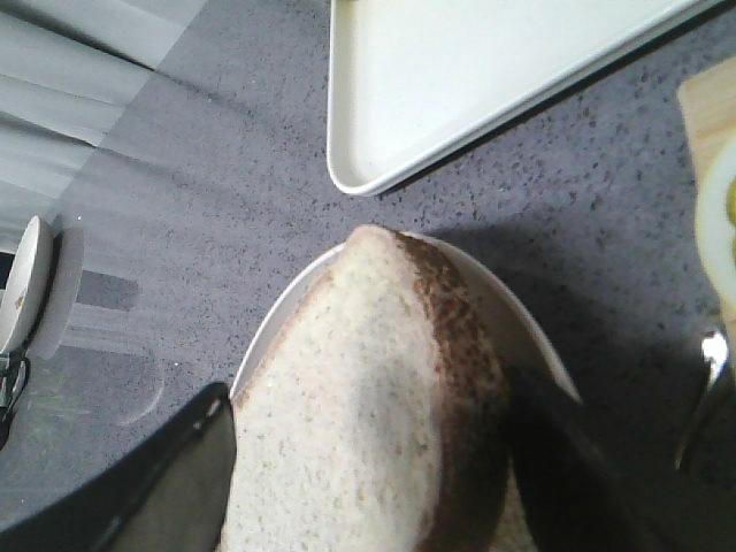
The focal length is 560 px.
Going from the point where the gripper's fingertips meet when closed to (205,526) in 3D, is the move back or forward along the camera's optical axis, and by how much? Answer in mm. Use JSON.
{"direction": "back", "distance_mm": 23}

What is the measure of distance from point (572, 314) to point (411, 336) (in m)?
0.063

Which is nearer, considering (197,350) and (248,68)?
(197,350)

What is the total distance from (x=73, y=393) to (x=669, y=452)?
57.5 centimetres

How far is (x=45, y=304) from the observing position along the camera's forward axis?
2.604 ft

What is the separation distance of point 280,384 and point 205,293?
0.210 m

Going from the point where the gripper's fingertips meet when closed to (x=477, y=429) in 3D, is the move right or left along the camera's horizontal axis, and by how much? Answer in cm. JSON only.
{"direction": "right", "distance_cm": 2.0}

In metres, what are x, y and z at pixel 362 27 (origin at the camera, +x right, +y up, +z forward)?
(-0.001, 0.127, 0.307)

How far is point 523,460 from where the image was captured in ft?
0.349

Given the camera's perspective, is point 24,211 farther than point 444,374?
Yes

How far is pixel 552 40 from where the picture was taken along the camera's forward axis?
0.200 m

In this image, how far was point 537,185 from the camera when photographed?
0.632ft

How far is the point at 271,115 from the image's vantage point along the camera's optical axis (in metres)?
0.371

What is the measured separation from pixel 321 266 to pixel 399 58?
0.360 ft

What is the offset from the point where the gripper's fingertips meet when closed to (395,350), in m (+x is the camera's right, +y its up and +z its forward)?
(0.004, 0.011, 0.021)

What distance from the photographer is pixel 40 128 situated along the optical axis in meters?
0.765

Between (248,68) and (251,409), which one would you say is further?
(248,68)

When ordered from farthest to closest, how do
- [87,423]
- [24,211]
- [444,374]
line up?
[24,211] → [87,423] → [444,374]

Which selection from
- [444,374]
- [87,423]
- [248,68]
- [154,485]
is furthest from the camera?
[87,423]

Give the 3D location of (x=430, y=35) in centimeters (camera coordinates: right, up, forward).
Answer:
(3.0, 10.3, 25.6)

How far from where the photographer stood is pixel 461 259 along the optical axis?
170mm

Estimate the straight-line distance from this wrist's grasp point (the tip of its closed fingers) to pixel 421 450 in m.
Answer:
0.014

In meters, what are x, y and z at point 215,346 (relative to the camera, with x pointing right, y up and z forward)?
(-0.091, -0.051, 0.348)

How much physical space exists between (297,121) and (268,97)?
0.053 m

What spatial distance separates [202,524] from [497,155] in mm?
162

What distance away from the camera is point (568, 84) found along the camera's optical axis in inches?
7.21

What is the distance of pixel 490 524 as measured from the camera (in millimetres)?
118
